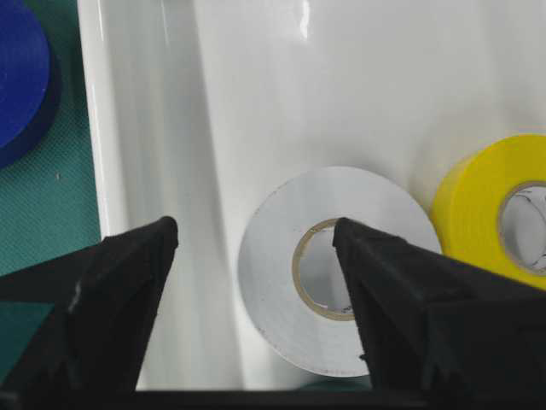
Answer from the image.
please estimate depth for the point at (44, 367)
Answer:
Looks like 79 mm.
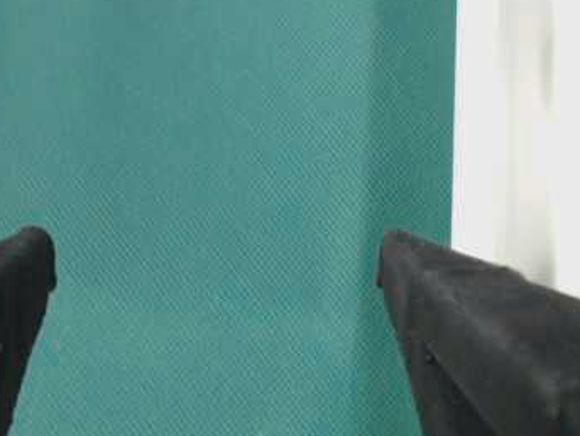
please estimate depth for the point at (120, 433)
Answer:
Looks like 269 mm.
